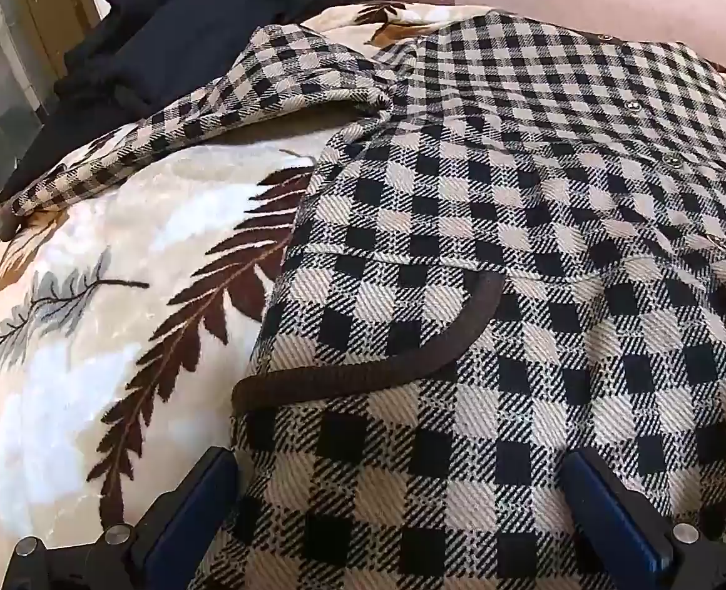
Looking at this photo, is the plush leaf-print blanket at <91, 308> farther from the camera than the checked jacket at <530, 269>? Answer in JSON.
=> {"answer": true}
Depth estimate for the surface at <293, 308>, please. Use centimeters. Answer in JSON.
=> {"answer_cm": 14.0}
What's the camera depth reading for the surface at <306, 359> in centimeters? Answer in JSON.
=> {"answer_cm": 12.7}
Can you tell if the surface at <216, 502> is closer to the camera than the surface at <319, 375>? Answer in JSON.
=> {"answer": true}
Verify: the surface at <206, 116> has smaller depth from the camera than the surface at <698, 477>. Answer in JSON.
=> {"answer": false}
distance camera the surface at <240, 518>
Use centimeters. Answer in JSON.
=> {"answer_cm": 9.7}
